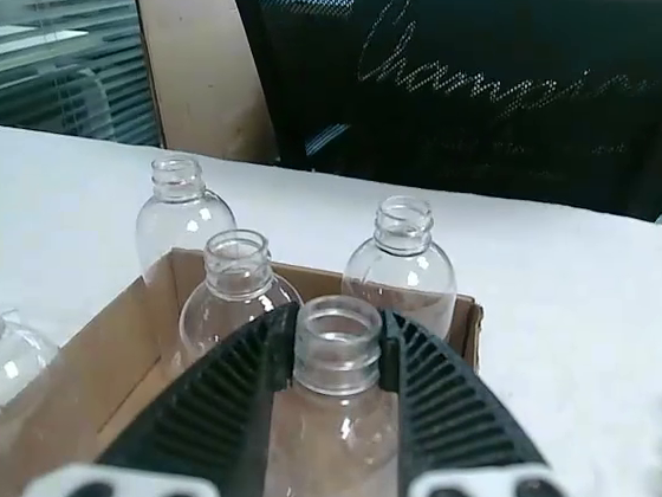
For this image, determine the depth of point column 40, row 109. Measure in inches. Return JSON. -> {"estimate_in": 39}
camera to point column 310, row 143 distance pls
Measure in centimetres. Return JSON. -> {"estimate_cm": 62}
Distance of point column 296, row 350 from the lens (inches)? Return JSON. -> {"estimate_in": 5}
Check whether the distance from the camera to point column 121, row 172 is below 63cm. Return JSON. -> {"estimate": true}
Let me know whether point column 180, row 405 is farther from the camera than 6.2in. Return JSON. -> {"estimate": false}
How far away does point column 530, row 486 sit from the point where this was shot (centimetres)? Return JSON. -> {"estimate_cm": 8}
